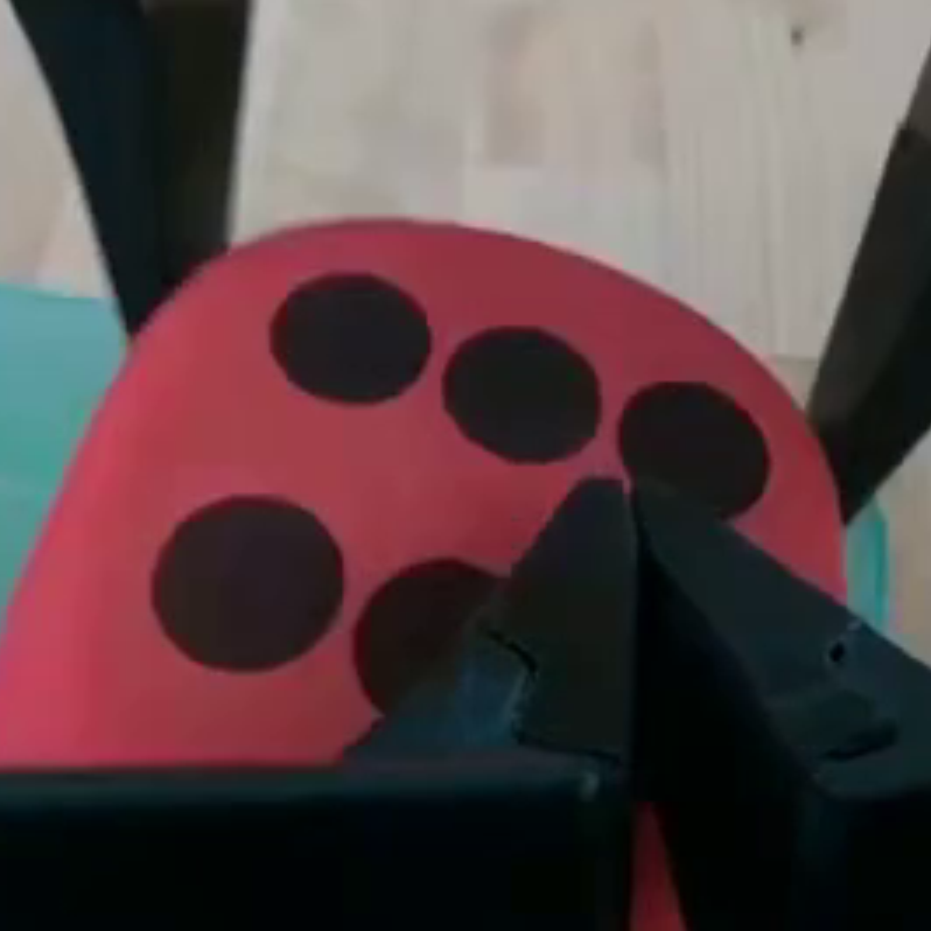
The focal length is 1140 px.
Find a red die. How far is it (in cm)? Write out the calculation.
Location: (383, 383)
Edge pixels: (20, 589), (746, 353)
Size in the image = √((746 - 20)² + (589 - 353)²) = 763 px
True size ≈ 7.4 cm
Depth = focal length × true size / size in the image = 1140 × 7.4 / 763 = 11.1 cm
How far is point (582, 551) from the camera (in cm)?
8.9
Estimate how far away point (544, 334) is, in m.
0.12
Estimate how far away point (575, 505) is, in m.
0.10
